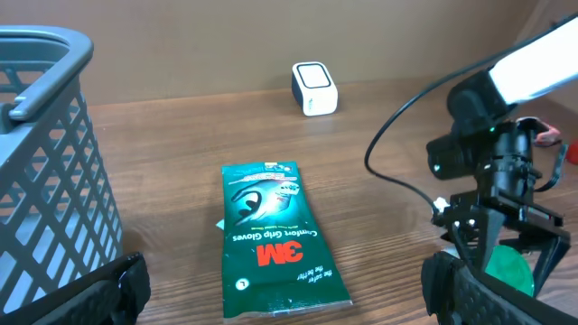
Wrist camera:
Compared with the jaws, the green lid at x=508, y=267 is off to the right.
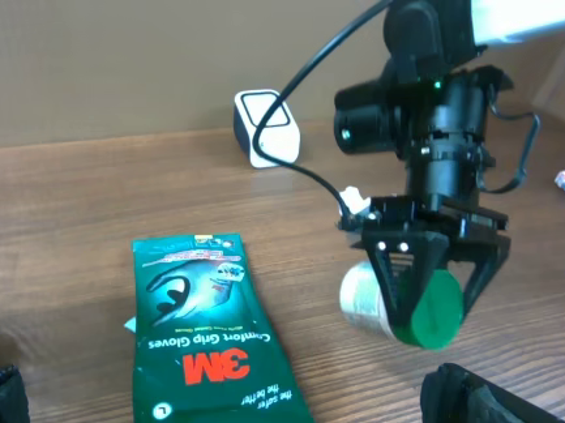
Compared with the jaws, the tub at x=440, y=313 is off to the right.
